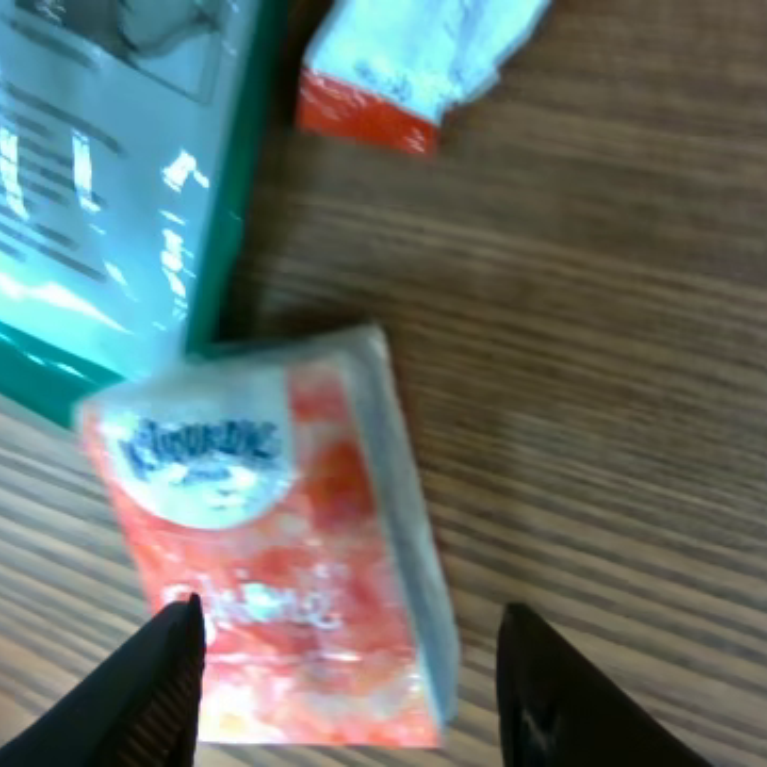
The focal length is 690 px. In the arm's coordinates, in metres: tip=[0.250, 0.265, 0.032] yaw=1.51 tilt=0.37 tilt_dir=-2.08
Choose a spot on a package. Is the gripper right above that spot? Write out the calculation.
Package: at (250, 450)
Spot straight below the gripper: (384, 573)
Gap right in the picture ≈ -0.019 m
Gap up in the picture ≈ 0.021 m
Picture right, in the arm's axes = (cos(yaw), sin(yaw)) = (cos(1.51), sin(1.51)) = (0.061, 0.998)
Picture up, in the arm's axes = (-sin(yaw), cos(yaw)) = (-0.998, 0.061)
Move = gap right × picture right + gap up × picture up = -0.019 × (0.061, 0.998) + 0.021 × (-0.998, 0.061) = (-0.022, -0.018) m
Goal = tip + move = (0.250, 0.265) + (-0.022, -0.018) = (0.228, 0.247) m
Distance to move = √((-0.022)² + (-0.018)²) = 0.028 m
Lined up (within 0.02 m)? 0.028 ≥ 0.02, so no
